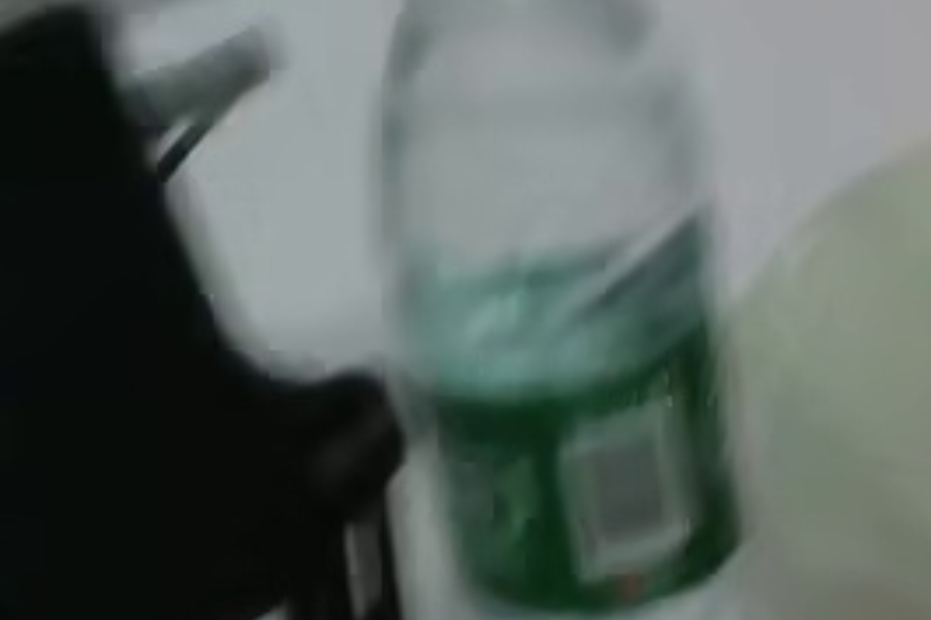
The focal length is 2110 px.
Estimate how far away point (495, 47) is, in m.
0.362
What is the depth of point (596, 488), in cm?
38.8
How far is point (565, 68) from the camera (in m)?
0.363
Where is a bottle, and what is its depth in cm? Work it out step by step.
Pixel: (551, 229)
Edges: (385, 261), (713, 231)
Span in pixels = √((713 - 385)² + (261 - 231)²) = 329 px
True span ≈ 5.9 cm
Depth = focal length · true span / span in pixels = 2110 · 5.9 / 329 = 37.8 cm
